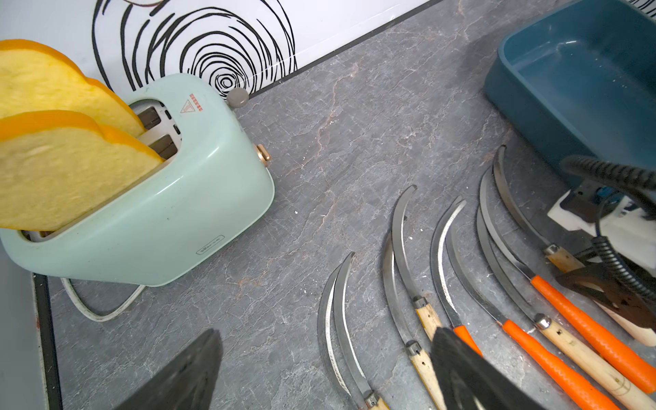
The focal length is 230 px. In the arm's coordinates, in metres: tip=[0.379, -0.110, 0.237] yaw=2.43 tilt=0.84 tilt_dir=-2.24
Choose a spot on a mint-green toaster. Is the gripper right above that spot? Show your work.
Mint-green toaster: pixel (140, 241)
Where the gripper would land: (334, 312)
Offset right in the image ≈ -0.187 m
Offset up in the image ≈ 0.065 m
Image right, in the arm's axes = (cos(yaw), sin(yaw)) = (cos(2.43), sin(2.43)) = (-0.757, 0.653)
Image up, in the arm's axes = (-sin(yaw), cos(yaw)) = (-0.653, -0.757)
Move = offset right × image right + offset up × image up = -0.187 × (-0.757, 0.653) + 0.065 × (-0.653, -0.757) = (0.099, -0.171) m
New position = tip + move = (0.379, -0.110) + (0.099, -0.171) = (0.478, -0.281) m
Distance to move = √(0.099² + (-0.171)²) = 0.198 m
Lined up (within 0.02 m)? 0.198 ≥ 0.02, so no
